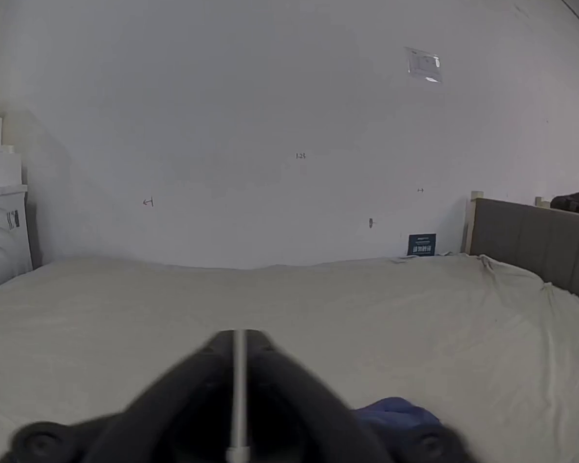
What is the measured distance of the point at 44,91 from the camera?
825mm

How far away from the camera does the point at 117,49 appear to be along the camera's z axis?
868 mm

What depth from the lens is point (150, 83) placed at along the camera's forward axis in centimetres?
93.8

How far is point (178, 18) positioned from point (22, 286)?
1.245 metres

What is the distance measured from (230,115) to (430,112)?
3.176 feet

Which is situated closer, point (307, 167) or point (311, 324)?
point (311, 324)

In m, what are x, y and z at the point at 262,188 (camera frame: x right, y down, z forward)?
(-0.110, -0.174, 1.114)

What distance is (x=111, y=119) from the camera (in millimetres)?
937

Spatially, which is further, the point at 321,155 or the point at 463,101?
the point at 463,101

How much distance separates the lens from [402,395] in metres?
0.427

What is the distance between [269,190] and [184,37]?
2.536 ft

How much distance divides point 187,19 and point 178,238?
0.981 metres

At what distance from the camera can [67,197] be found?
37.80 inches

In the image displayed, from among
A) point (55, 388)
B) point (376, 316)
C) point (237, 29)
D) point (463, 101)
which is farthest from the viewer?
point (463, 101)

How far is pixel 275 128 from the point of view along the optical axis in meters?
1.076

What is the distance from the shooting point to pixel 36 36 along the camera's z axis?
0.731 metres

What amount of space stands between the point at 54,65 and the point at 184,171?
895 mm

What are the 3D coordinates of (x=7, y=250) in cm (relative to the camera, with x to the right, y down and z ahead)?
(-110.3, 10.5, 69.3)

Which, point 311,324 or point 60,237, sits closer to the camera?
point 311,324

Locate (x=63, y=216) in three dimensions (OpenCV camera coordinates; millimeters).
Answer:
(-1029, -55, 971)

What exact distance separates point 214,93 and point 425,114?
99.6 centimetres

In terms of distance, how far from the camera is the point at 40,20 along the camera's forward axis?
2.326ft

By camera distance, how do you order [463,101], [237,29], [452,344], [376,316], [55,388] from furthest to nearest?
[463,101]
[237,29]
[376,316]
[452,344]
[55,388]
